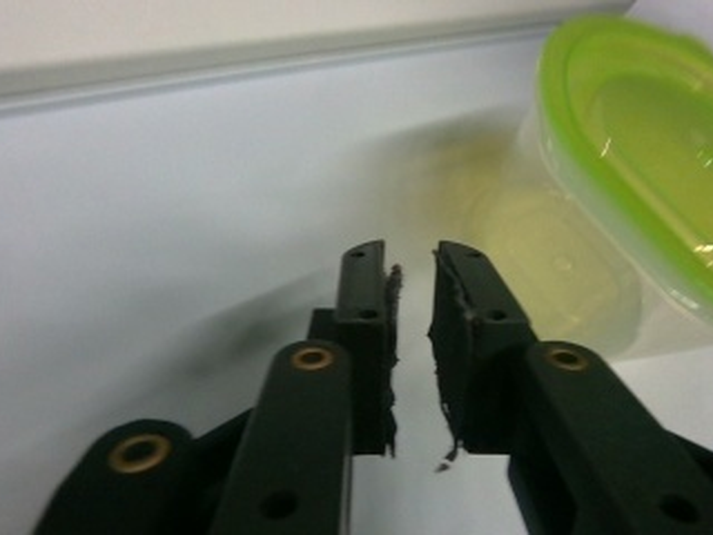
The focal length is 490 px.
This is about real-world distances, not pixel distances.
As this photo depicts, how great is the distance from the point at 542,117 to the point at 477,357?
0.062 meters

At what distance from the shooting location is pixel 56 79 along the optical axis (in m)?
0.134

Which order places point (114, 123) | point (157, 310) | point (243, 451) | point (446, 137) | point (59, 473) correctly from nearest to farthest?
point (243, 451) < point (59, 473) < point (157, 310) < point (114, 123) < point (446, 137)

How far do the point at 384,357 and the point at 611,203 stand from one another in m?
0.059

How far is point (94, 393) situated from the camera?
0.108 m

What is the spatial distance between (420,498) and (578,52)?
0.123 meters

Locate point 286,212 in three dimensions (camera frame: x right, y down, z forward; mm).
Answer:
(-21, -17, 149)

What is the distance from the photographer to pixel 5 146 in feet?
0.426

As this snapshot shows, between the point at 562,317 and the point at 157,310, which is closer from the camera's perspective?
the point at 157,310

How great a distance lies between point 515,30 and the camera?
0.242 meters

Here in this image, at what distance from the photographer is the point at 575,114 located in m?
0.110

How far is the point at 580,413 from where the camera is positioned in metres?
0.060

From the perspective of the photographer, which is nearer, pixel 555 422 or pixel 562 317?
pixel 555 422

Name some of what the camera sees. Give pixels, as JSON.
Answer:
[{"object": "container", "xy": [696, 210]}]

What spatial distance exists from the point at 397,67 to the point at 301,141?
0.066 metres

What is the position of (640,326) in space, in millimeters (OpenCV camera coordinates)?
(100, 21, 166)

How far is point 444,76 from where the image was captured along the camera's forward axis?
8.33 inches

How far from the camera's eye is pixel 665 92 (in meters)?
0.138
